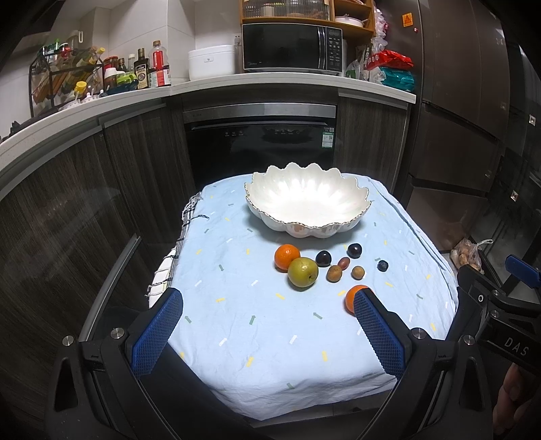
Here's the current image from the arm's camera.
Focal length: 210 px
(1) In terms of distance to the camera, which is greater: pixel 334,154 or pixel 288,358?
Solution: pixel 334,154
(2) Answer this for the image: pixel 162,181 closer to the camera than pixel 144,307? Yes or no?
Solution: No
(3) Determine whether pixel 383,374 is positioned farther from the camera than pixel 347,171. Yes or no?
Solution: No
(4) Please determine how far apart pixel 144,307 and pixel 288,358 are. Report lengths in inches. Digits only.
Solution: 19.9
